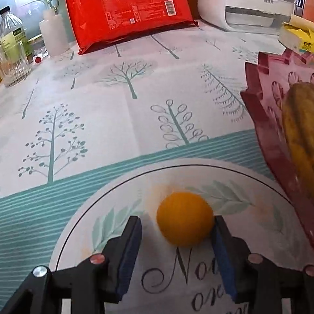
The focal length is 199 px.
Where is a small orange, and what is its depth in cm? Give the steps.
Location: (185, 219)
Endpoints: (168, 195), (201, 242)
Apparent size = sqrt((201 - 168)^2 + (242 - 195)^2) = 57 px
Actual size: about 3.3 cm
Distance = focal length * actual size / apparent size = 199 * 3.3 / 57 = 11.5 cm
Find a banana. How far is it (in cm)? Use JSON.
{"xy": [308, 140], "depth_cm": 9.3}
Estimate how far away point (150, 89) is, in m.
0.226
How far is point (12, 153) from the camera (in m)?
0.174
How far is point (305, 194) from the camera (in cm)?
6.5
